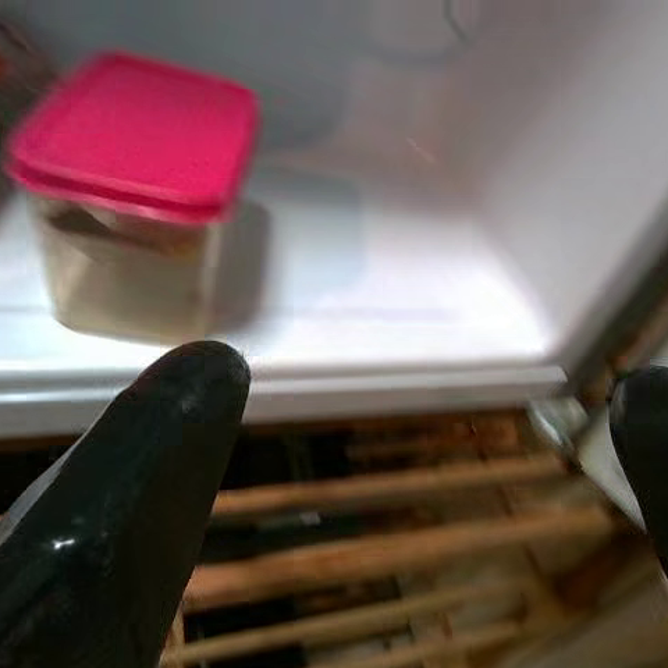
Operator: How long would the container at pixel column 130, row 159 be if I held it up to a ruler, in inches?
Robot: 4.2 inches
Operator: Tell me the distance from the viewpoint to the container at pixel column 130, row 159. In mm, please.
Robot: 177 millimeters
